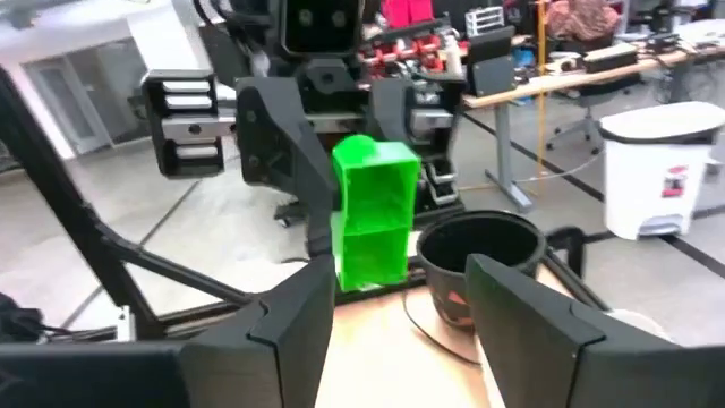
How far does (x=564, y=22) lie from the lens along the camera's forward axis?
2.735 metres

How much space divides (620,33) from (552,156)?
1036mm

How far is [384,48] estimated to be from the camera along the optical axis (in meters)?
1.998

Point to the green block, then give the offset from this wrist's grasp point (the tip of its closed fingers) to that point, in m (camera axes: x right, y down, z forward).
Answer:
(372,212), offset (-0.007, -0.016, 0.042)

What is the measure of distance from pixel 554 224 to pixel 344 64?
2232mm

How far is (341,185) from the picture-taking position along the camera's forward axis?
146 millimetres

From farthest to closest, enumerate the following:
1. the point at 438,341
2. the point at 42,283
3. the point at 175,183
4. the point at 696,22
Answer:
the point at 175,183, the point at 42,283, the point at 696,22, the point at 438,341

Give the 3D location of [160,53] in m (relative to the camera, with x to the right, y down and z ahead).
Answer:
(-2.666, -1.992, 4.743)

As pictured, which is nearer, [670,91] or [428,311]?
[428,311]

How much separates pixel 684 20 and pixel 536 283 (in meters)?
3.447

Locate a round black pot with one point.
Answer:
(476, 247)

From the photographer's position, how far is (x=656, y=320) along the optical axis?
1.446m

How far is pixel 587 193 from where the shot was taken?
93.28 inches

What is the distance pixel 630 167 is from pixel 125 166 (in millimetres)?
5994

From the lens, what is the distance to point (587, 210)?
2192 mm

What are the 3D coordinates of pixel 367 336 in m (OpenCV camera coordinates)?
(0.006, 0.209, 0.590)

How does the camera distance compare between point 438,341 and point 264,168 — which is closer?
point 264,168

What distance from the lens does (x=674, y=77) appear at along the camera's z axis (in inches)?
95.70

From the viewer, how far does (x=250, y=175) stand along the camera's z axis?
7.85 inches
